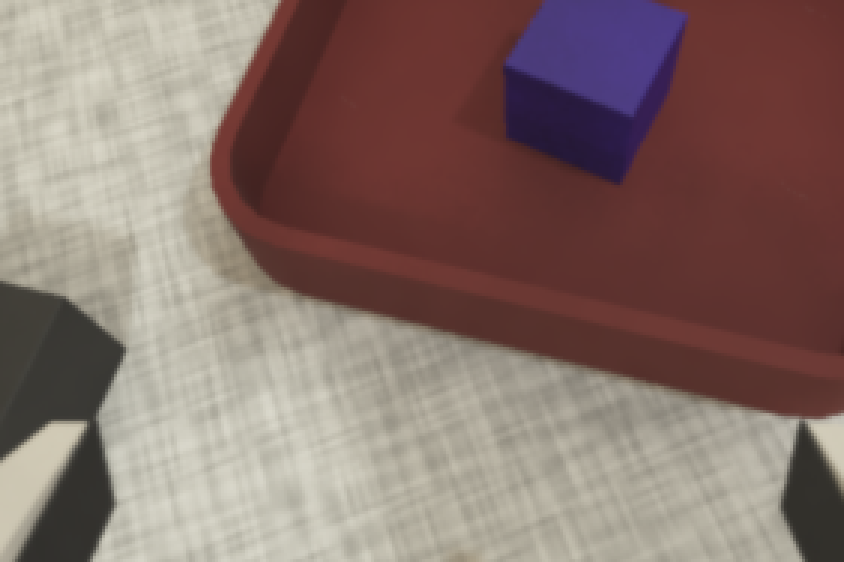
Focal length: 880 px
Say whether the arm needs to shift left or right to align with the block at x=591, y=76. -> right
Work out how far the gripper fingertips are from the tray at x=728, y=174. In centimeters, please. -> approx. 16.9 cm
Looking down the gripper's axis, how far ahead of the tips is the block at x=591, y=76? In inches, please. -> approx. 5.3 in
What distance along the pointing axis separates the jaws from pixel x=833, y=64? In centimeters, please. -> approx. 17.5 cm
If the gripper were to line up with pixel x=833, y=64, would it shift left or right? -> right
